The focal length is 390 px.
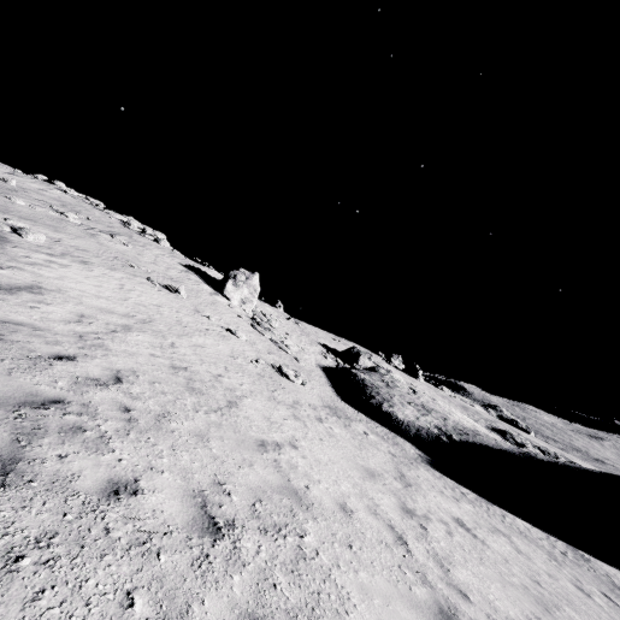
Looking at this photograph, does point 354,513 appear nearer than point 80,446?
No

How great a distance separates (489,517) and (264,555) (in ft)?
40.8

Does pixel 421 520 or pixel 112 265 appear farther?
pixel 112 265

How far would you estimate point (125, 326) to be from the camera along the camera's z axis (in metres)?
11.9

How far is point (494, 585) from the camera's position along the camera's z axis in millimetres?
7040

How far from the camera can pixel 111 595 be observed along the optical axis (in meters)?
2.81

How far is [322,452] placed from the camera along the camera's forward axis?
9863 millimetres

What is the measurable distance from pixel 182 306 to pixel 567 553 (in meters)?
19.4

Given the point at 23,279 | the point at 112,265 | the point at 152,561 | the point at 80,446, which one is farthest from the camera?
the point at 112,265

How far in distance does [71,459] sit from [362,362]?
114ft

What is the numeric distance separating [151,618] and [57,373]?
15.4 feet

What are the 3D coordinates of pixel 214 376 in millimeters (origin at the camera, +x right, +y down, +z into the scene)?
(-3013, 2089, 12010)

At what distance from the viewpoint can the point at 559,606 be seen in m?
7.89

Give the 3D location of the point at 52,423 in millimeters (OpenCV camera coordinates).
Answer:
(-3221, 1416, 4663)

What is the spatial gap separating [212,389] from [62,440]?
19.3ft

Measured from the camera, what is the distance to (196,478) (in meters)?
5.14

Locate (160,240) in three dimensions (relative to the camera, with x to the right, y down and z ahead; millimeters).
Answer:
(-14314, -6647, 35935)

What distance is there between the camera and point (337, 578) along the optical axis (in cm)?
451

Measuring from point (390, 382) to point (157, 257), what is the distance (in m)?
20.3

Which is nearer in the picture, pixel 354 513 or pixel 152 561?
pixel 152 561

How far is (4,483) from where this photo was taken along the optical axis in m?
3.32

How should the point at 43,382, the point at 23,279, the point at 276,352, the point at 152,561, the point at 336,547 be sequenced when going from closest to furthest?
the point at 152,561 → the point at 336,547 → the point at 43,382 → the point at 23,279 → the point at 276,352

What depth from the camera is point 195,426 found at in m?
6.96
